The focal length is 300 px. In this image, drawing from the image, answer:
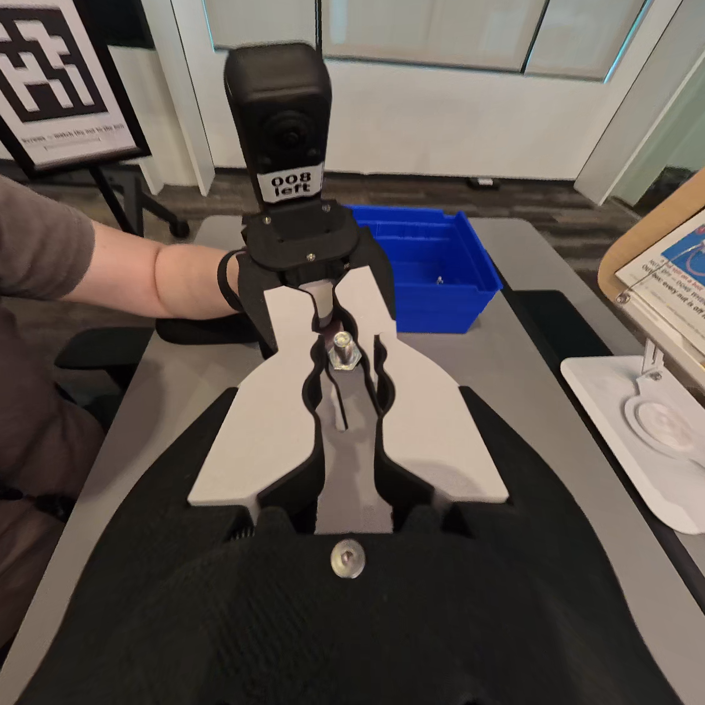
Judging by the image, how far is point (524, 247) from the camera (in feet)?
2.121

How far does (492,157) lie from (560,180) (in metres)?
0.874

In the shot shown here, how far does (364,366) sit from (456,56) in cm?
307.1

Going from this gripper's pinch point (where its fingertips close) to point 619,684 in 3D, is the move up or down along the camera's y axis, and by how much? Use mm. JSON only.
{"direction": "down", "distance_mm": 50}

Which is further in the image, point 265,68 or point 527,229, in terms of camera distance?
point 527,229

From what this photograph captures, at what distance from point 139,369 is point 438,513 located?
1.452ft

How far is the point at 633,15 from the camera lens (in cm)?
209.7

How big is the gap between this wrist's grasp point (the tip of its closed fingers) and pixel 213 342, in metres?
0.340

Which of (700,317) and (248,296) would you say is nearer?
(248,296)

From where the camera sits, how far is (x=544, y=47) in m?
2.189

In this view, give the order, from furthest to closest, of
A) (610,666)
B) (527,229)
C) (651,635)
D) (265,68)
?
(527,229)
(651,635)
(265,68)
(610,666)

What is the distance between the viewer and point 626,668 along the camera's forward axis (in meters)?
0.042

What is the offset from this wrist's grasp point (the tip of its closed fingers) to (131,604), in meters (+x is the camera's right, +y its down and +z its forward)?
(-0.035, 0.047, -0.097)

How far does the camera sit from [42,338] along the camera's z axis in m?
1.311

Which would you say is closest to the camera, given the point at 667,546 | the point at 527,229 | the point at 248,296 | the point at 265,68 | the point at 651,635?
the point at 265,68

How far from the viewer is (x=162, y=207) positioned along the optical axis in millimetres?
1649

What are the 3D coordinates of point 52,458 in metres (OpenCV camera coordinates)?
(-0.337, 0.119, 0.333)

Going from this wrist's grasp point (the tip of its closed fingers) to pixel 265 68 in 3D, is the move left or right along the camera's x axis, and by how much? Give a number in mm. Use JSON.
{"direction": "left", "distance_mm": 34}

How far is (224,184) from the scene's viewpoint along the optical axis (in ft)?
7.925

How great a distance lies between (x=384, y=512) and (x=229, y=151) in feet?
9.750

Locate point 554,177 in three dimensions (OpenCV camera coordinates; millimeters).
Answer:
(1950, -1685, 2854)

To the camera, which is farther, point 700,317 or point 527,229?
point 527,229

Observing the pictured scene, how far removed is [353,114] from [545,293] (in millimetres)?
2552

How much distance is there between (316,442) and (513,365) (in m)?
0.433

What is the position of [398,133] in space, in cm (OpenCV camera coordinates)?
(38.8, -182.8, 246.8)

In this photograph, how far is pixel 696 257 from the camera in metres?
0.285

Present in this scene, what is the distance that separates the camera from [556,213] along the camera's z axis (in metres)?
2.498
